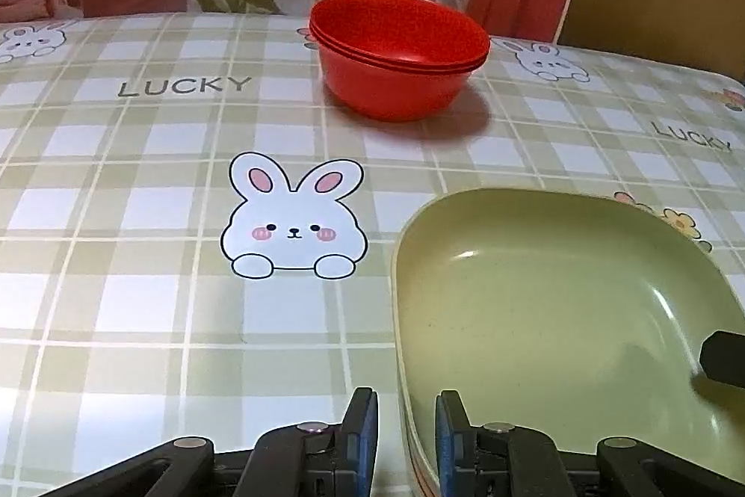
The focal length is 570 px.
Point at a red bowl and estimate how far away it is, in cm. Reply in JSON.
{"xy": [377, 93], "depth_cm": 31.4}
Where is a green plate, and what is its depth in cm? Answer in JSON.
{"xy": [569, 312], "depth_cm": 22.4}
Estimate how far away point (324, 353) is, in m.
0.22
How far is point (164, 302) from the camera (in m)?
0.22
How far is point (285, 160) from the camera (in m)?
0.30
